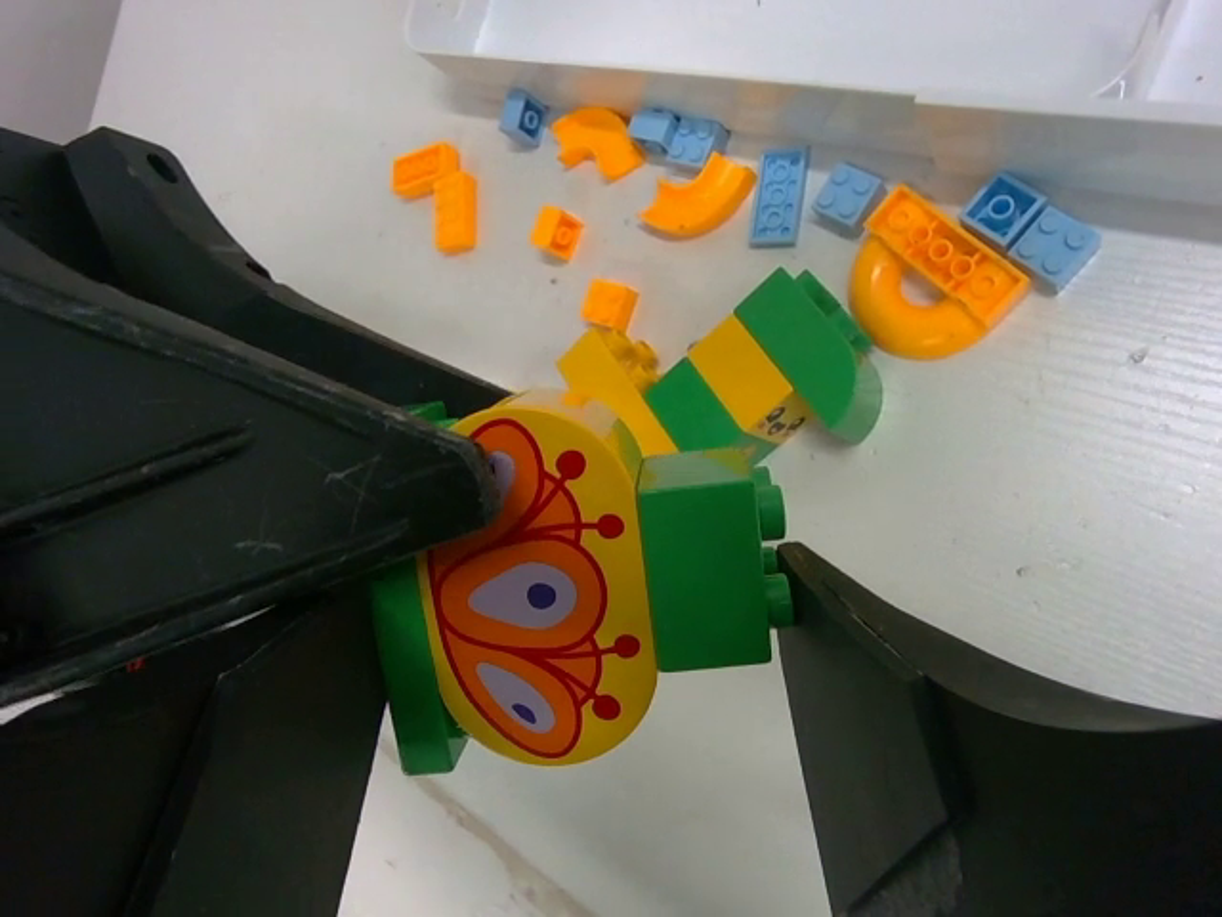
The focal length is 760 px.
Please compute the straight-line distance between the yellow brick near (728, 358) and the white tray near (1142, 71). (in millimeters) Around 129 millimeters.
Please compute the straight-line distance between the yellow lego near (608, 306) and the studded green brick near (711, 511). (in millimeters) Around 167 millimeters.
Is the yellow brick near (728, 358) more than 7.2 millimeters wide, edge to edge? Yes.
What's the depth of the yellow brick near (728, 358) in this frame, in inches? Around 8.7 inches.
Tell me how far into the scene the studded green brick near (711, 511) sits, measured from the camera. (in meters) Around 0.119 meters.
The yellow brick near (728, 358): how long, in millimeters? Around 40 millimeters.
